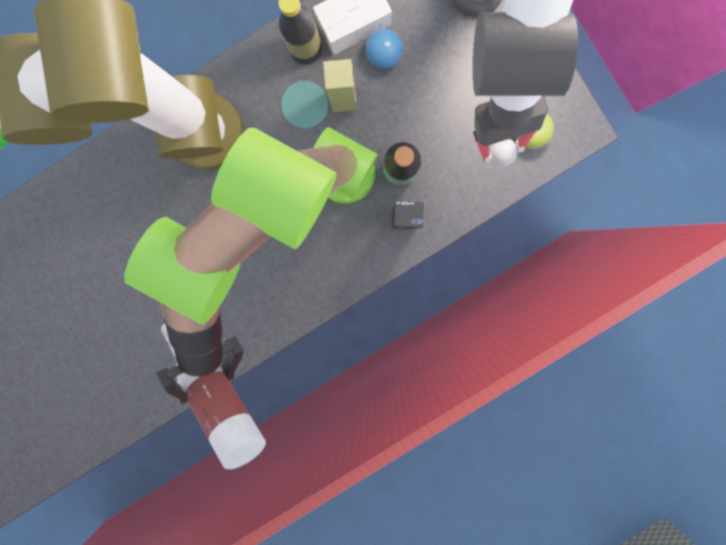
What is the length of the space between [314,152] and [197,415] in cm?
37.6

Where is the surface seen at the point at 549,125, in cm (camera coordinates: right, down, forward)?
(33.2, -26.2, 113.5)

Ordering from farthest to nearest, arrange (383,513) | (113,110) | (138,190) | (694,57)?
(383,513) → (694,57) → (138,190) → (113,110)

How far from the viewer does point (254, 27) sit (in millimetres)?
1867

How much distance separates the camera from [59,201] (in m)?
1.218

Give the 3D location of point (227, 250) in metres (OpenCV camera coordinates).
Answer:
(-0.134, -0.022, 0.630)

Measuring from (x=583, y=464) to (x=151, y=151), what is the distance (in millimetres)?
1508

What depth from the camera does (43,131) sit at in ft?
2.603

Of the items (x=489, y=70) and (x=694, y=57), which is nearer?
(x=489, y=70)

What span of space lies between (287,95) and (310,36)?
0.155 meters

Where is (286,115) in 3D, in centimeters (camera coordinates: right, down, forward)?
(-14.4, -29.5, 119.7)

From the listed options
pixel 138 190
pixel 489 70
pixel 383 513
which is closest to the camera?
pixel 489 70

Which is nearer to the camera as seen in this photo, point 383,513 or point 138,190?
point 138,190

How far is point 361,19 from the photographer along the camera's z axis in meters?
1.114

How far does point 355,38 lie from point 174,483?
1345mm

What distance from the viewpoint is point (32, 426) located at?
1.240m

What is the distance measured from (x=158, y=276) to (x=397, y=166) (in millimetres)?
503

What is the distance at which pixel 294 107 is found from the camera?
1196mm

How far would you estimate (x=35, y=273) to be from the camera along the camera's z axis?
122.6cm

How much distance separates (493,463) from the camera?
191.5 centimetres

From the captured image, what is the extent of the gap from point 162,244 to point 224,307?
22.81 inches

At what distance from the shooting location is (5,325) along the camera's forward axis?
4.041 feet
